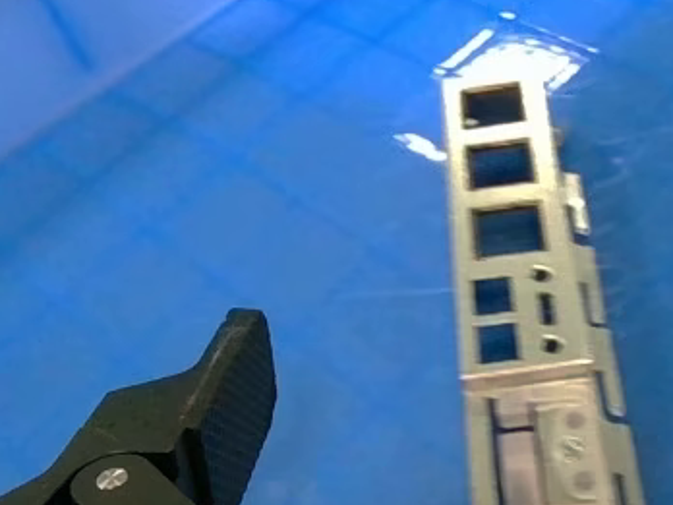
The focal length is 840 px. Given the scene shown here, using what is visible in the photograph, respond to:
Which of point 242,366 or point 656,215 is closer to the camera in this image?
point 242,366

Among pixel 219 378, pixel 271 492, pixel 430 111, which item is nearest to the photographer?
pixel 219 378

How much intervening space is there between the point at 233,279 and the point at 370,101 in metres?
0.07

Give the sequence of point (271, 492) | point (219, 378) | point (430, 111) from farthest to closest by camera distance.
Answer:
point (430, 111) > point (271, 492) > point (219, 378)

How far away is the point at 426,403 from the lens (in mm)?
189

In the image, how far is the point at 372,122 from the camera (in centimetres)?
25.1

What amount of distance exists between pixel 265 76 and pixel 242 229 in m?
0.06

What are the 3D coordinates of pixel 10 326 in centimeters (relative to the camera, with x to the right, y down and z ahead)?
(-8.3, 1.9, 23.6)

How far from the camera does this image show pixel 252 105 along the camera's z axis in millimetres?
269

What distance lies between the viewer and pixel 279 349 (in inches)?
8.24

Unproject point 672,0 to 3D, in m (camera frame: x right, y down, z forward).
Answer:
(0.104, -0.079, 0.252)

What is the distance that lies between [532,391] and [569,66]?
0.12 m

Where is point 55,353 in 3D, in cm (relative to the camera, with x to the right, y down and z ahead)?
(-6.9, 2.6, 22.6)

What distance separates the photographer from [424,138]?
0.792 feet

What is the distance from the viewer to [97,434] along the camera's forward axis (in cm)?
12.3

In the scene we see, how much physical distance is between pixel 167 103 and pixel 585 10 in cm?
13.4

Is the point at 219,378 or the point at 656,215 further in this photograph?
the point at 656,215

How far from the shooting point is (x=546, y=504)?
0.466ft

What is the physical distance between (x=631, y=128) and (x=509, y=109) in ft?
0.13

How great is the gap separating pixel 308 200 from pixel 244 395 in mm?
101

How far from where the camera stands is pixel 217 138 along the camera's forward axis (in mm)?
263

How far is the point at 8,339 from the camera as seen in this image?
0.764 feet
